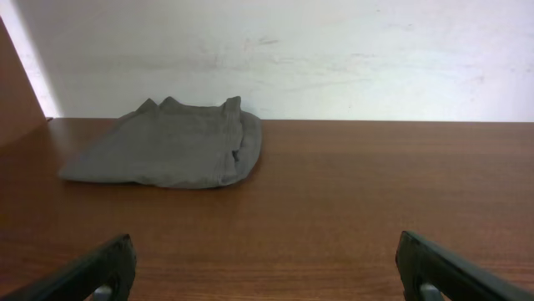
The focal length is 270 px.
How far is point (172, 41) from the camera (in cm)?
55.7
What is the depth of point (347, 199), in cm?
38.1
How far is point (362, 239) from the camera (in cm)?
31.9
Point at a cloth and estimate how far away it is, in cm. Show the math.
Location: (177, 145)
Opposite edges: (94, 144), (260, 142)
Apparent span = √((260 − 94)² + (144 − 142)²) = 166 px
True span ≈ 30.0 cm
Depth = focal length × true span / apparent span = 270 × 30.0 / 166 = 48.8 cm
